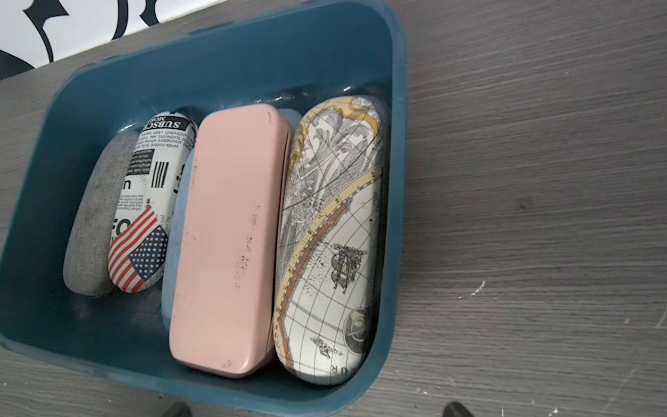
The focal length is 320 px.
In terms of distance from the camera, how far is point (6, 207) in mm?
446

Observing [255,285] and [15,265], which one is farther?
[15,265]

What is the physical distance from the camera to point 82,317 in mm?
301

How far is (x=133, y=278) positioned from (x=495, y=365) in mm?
279

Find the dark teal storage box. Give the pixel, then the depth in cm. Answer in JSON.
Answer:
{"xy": [226, 57], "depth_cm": 27.7}

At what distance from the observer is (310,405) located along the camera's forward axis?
15.3 cm

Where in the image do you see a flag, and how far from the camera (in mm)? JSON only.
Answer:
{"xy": [140, 251], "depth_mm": 266}

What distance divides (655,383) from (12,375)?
22.26 inches

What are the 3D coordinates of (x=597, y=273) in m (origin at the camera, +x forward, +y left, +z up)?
(0.194, -0.155, -0.036)

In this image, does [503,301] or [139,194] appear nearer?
[503,301]

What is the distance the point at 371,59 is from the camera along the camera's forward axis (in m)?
0.25

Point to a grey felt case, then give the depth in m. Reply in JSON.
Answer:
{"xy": [91, 221], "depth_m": 0.295}

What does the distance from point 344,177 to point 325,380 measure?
0.339 feet

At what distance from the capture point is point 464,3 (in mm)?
286

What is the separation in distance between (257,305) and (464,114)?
7.85 inches

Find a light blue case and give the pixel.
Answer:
[176,221]

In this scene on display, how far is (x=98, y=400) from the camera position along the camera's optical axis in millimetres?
287

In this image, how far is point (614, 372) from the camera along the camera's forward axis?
177mm

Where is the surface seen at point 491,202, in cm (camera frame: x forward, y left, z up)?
(22.7, -10.8, 0.3)

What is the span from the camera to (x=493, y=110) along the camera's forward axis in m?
0.25

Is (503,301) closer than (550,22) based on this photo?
Yes
